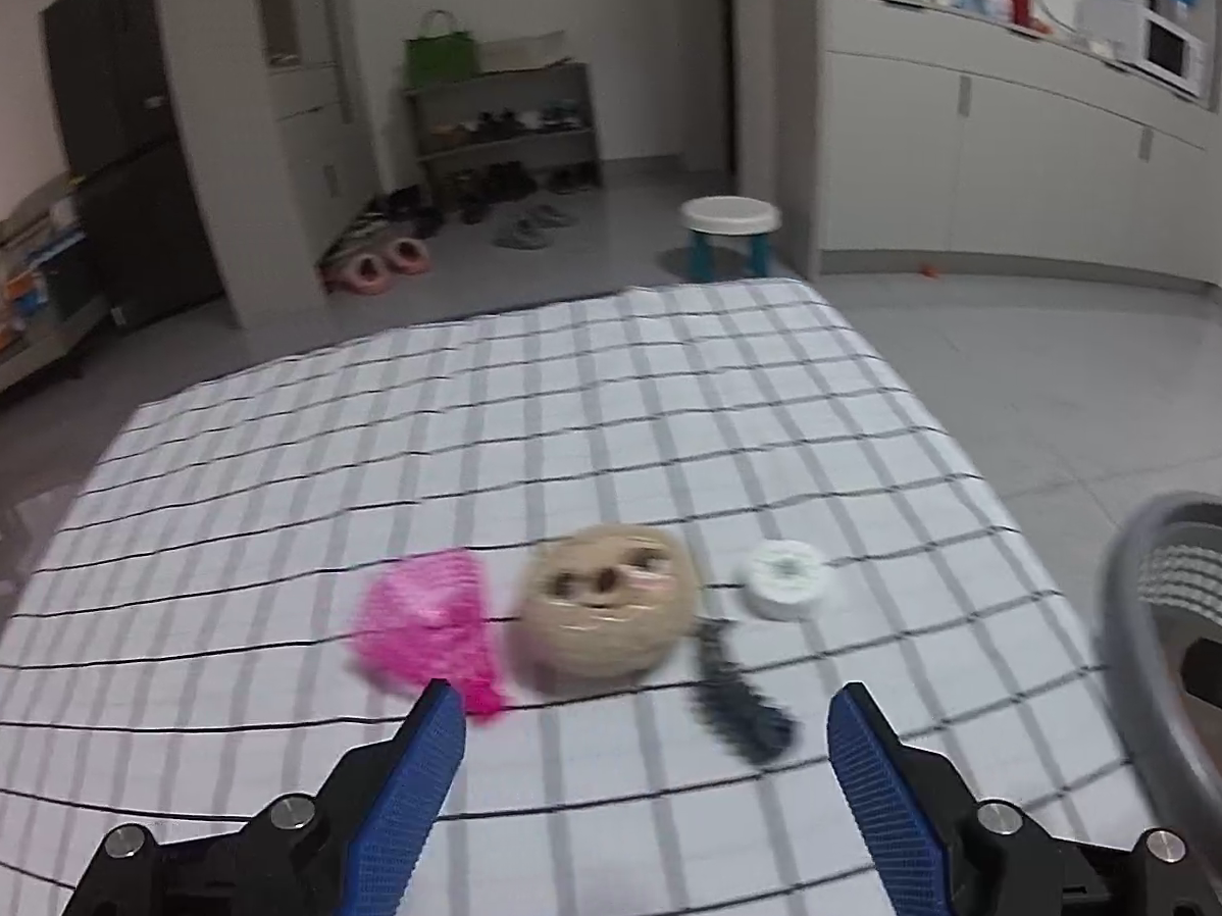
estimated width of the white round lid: 42 millimeters
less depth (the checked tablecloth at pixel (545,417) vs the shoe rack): the checked tablecloth
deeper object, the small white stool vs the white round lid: the small white stool
